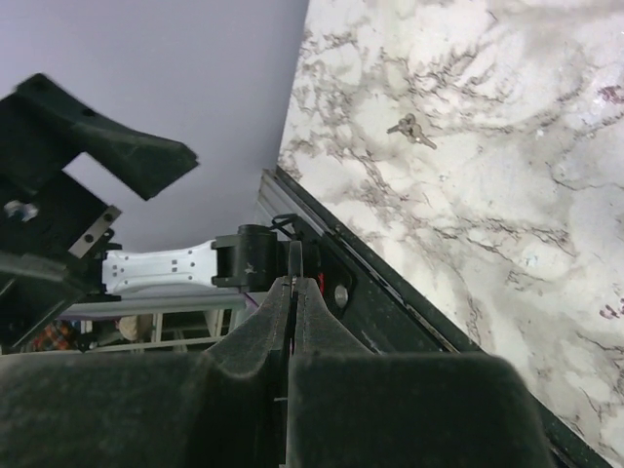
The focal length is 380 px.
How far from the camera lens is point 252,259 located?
478mm

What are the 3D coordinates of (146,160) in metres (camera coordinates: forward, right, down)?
(0.231, -0.102, -0.046)

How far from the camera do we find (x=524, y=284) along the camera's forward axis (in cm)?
28.9

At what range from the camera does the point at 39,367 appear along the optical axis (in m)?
0.034

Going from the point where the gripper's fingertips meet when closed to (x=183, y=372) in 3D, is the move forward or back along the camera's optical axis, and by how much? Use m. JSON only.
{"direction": "back", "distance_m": 0.115}

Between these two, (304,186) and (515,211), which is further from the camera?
(304,186)

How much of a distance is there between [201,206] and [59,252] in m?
0.533

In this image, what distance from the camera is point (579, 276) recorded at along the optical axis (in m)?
0.253

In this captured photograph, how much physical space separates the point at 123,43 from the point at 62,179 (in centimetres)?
44.2

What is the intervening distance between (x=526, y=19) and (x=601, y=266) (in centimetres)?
19.3

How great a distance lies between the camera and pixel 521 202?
291 millimetres

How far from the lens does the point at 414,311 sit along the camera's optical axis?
0.397m

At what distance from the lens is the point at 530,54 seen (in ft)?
0.939

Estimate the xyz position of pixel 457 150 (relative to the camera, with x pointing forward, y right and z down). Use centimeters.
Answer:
(34.7, 13.0, -7.8)

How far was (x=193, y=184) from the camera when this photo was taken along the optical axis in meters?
0.733

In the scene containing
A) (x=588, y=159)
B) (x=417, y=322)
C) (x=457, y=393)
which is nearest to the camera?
(x=457, y=393)

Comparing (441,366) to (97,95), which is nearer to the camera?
(441,366)

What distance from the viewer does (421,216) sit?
0.387 m

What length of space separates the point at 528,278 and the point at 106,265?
53.0 cm

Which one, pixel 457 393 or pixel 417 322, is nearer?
pixel 457 393

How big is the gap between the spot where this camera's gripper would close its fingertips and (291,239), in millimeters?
481

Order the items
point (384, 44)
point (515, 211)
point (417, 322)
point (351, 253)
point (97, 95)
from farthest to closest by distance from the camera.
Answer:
point (97, 95), point (351, 253), point (384, 44), point (417, 322), point (515, 211)

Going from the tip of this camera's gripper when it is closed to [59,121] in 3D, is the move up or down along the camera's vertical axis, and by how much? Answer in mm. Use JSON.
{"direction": "up", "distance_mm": 90}

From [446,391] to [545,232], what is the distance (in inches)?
11.37

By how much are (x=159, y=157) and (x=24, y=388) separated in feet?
0.701

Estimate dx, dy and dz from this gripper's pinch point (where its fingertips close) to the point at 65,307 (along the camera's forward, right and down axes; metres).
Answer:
(0.025, -0.109, 0.013)

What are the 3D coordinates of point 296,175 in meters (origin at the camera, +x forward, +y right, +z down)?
(0.649, -0.031, -0.103)
